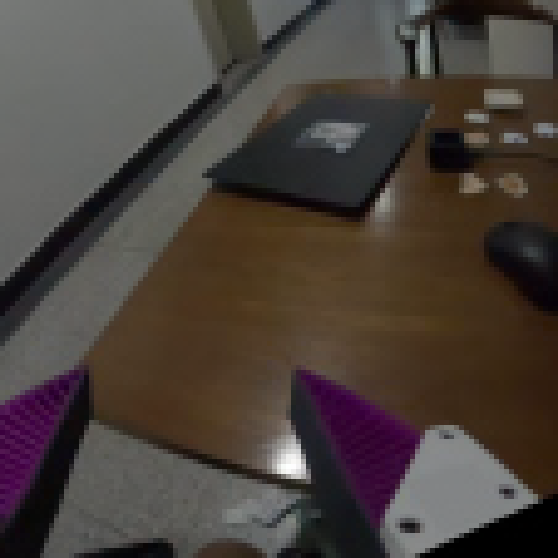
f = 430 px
[request] What's the depth to the laptop at (x=318, y=155)? Answer in cm. Use a full sentence.
[reply] Relative to the camera, the laptop at (x=318, y=155) sits at a depth of 54.9 cm.
[request] I need the actual distance from the laptop at (x=318, y=155) to the mouse at (x=530, y=259), not the on-screen one. Answer in cm. Use a full sentence.
[reply] The 3D distance between the laptop at (x=318, y=155) and the mouse at (x=530, y=259) comes to 31.7 cm.
[request] Find which of point (x=397, y=362) and point (x=17, y=496) lies farther from the camera. Use a full sentence.
[reply] Of point (x=397, y=362) and point (x=17, y=496), the one farther from the camera is point (x=397, y=362).
[request] If you measured straight from point (x=333, y=86) to point (x=125, y=501) with a ruler, what would you get? Answer in cm. Use a full sentence.
[reply] The distance separating point (x=333, y=86) and point (x=125, y=501) is roughly 115.0 cm.
[request] At what distance from the camera does the mouse at (x=530, y=259) appear? Answer in cm. Use a full sentence.
[reply] The mouse at (x=530, y=259) lies at roughly 32.1 cm from the camera.
[request] whats closer to the camera point (x=254, y=397) or point (x=125, y=501)
Use a full sentence.
[reply] Of point (x=254, y=397) and point (x=125, y=501), the shallower in depth is point (x=254, y=397).
